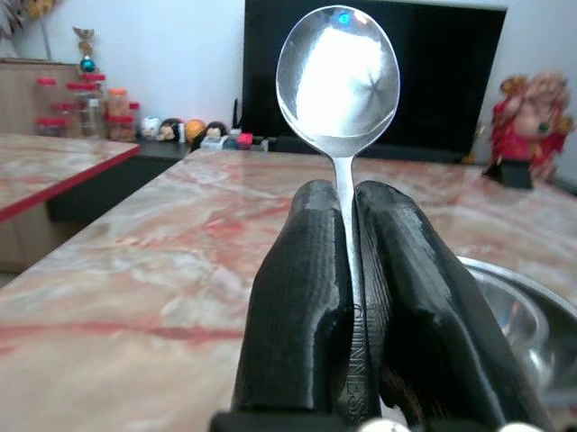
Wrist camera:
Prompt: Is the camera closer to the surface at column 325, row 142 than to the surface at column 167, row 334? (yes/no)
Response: Yes

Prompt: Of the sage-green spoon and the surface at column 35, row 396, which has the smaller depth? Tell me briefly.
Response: This image doesn't seem to have a sage-green spoon in it.

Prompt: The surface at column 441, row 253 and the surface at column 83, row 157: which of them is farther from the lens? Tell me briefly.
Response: Farther: the surface at column 83, row 157

